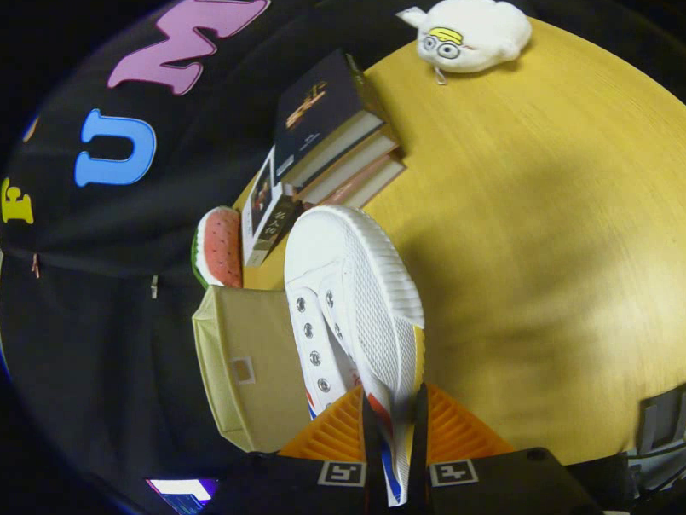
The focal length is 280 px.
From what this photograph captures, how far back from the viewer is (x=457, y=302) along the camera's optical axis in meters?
0.283

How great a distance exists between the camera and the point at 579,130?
18.8 cm

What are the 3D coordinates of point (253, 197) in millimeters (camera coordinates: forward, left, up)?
(634, 218, 164)

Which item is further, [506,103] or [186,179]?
[186,179]

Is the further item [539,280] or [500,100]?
[500,100]

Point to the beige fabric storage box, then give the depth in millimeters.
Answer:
(245, 370), 334 millimeters

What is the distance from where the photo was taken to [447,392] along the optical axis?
274mm

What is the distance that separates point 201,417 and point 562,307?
135.5 cm

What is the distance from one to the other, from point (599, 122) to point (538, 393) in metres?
0.345

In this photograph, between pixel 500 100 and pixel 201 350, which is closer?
pixel 500 100

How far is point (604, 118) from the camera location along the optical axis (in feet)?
0.527

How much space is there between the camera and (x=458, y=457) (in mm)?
62

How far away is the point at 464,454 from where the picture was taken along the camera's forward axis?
0.207 feet

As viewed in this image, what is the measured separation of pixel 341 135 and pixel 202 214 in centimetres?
93.3

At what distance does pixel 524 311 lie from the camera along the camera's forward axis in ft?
0.738

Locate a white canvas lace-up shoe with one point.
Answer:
[348,310]

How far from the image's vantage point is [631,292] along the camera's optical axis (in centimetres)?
14.2

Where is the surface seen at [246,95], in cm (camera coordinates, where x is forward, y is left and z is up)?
(62.8, 29.8, 51.8)

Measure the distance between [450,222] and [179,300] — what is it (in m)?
1.340
